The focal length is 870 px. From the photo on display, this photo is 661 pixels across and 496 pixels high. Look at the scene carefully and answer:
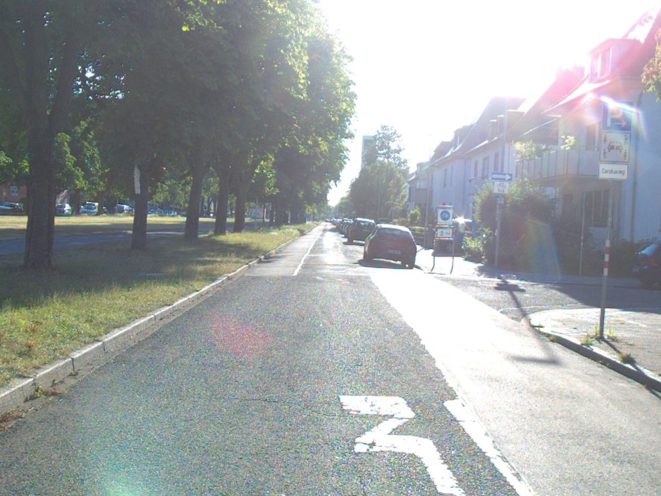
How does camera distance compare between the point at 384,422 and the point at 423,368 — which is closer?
the point at 384,422

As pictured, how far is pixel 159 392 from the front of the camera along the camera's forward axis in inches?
311

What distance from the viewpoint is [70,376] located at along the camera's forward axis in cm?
841

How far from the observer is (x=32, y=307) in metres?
11.8

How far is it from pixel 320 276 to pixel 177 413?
17094 mm

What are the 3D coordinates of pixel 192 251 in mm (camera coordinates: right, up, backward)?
(-4628, -114, -28999)

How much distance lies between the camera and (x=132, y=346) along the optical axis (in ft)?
34.8

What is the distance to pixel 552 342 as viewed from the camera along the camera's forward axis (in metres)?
12.8

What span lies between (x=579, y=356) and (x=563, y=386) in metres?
2.64

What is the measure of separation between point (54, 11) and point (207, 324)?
22.3ft

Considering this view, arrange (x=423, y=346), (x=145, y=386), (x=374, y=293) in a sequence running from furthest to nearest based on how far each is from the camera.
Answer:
(x=374, y=293), (x=423, y=346), (x=145, y=386)

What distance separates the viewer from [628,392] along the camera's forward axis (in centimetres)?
904

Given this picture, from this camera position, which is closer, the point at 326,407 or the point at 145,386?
the point at 326,407

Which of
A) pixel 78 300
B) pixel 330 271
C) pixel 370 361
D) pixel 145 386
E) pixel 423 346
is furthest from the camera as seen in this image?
pixel 330 271

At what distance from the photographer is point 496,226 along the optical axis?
39.4m

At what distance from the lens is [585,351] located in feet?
39.0

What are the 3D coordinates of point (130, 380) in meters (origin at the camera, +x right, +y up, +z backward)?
(-1.92, -1.22, -8.39)

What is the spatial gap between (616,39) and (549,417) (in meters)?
31.3

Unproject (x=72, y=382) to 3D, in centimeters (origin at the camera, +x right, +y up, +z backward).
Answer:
(-247, -123, -831)

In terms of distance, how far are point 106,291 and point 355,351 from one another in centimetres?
521

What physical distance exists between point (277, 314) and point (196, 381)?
5590 millimetres

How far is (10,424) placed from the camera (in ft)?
21.7

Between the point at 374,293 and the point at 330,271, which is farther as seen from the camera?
the point at 330,271
